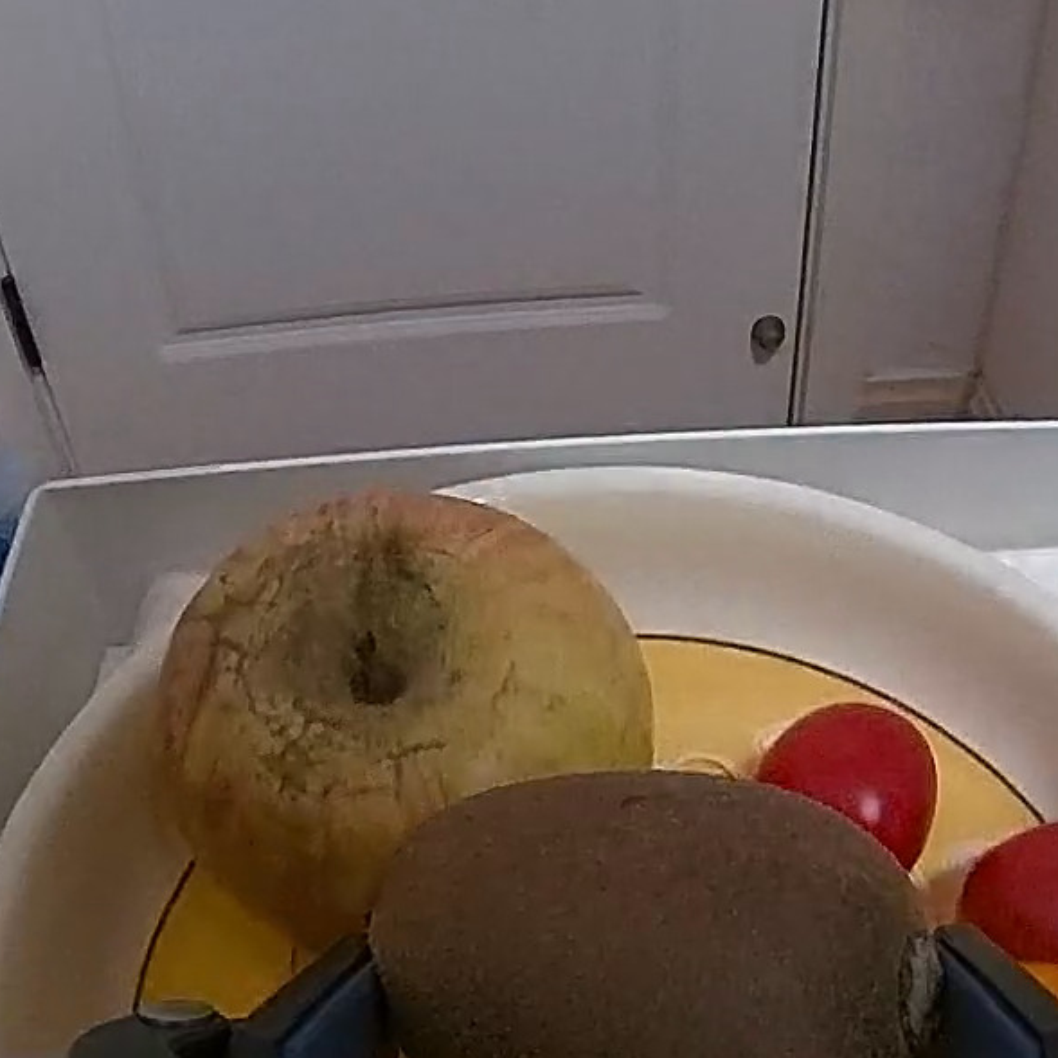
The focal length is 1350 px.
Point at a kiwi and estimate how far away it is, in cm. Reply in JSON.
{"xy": [675, 985], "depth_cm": 12.3}
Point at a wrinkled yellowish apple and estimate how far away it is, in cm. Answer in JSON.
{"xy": [385, 661], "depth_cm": 16.9}
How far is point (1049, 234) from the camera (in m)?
1.114
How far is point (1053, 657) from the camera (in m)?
0.224
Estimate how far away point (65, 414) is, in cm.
124.8
